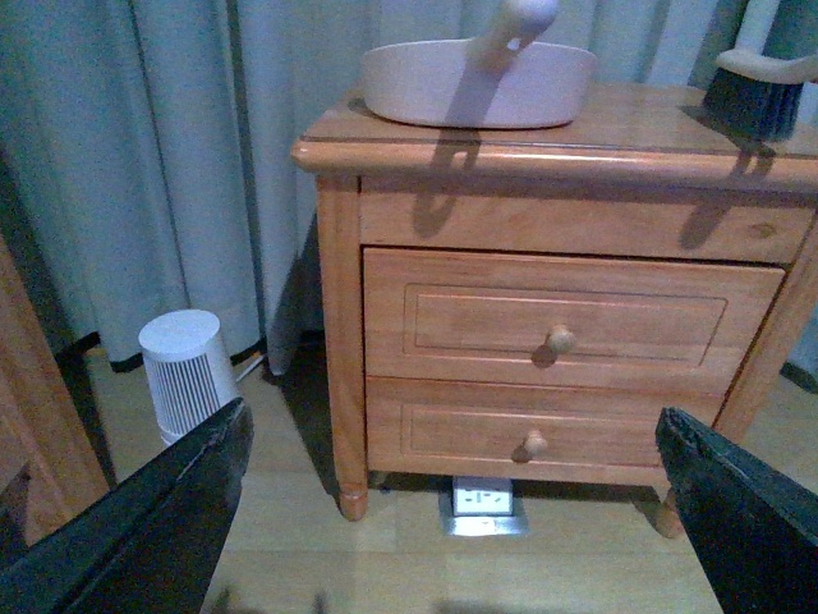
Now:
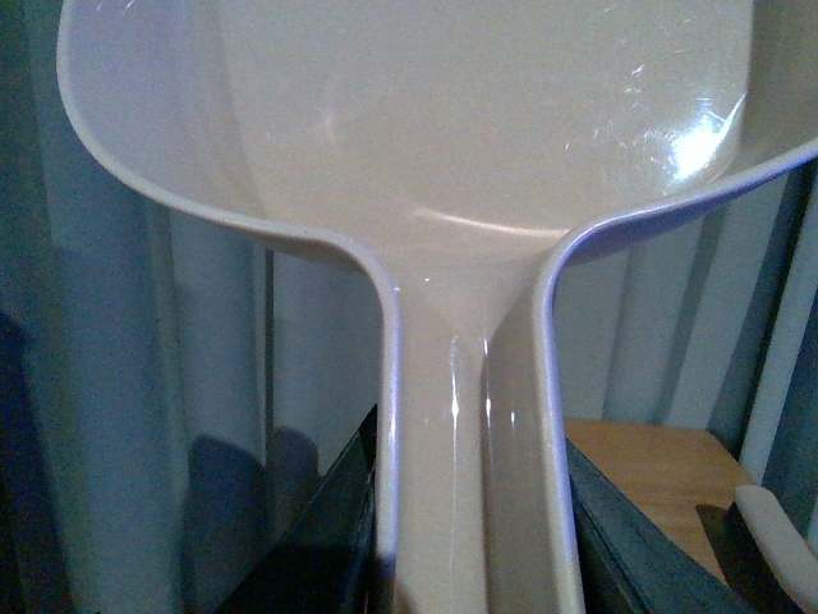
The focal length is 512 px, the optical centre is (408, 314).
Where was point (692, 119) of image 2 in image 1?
out of view
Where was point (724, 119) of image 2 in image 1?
out of view
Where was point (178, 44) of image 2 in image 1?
out of view
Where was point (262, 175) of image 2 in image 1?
out of view
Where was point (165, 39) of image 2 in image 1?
out of view
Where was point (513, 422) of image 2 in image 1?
moved
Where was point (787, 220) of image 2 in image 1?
out of view
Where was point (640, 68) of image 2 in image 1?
out of view
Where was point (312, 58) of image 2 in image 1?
out of view
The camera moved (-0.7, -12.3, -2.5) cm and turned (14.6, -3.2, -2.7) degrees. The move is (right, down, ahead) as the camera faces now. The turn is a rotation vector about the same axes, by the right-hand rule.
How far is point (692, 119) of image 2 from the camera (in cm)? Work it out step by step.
In image 1: out of view, so can't triangulate
Depth by eye ≈ 15.5 cm
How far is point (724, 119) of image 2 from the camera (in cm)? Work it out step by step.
In image 1: out of view, so can't triangulate
Depth by eye ≈ 15.3 cm
